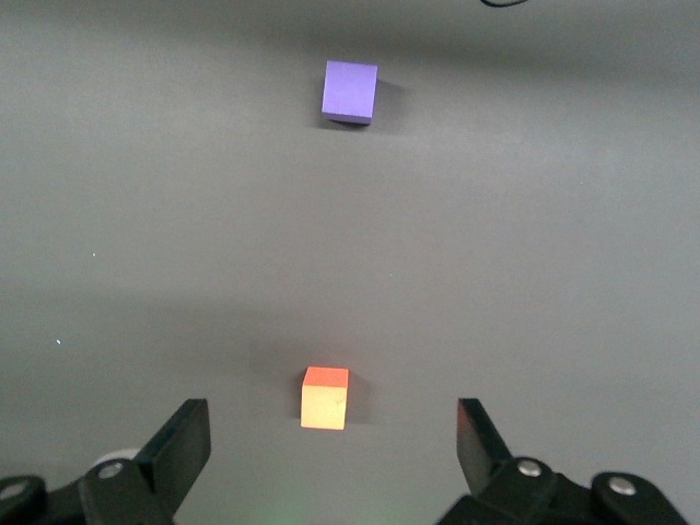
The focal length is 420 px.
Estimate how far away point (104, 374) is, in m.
0.64
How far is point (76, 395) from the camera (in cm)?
65.1
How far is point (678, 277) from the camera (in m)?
0.59
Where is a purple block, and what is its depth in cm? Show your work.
Pixel: (351, 82)
Edges: (346, 122), (352, 63)
Span in pixels = sqrt((352 - 346)**2 + (122 - 63)**2) = 59 px
Real span ~ 6.7 cm
Depth = focal length * real span / span in pixels = 420 * 6.7 / 59 = 47.7 cm
